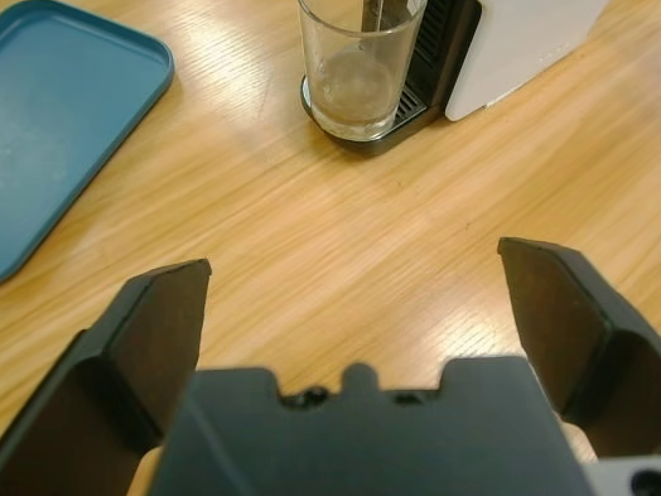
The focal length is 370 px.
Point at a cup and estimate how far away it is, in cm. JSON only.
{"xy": [362, 8], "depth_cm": 24.9}
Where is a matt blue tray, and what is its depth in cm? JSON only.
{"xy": [46, 92], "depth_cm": 29.1}
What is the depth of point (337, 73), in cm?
22.7
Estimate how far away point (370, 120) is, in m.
0.26
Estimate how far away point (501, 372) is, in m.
0.06
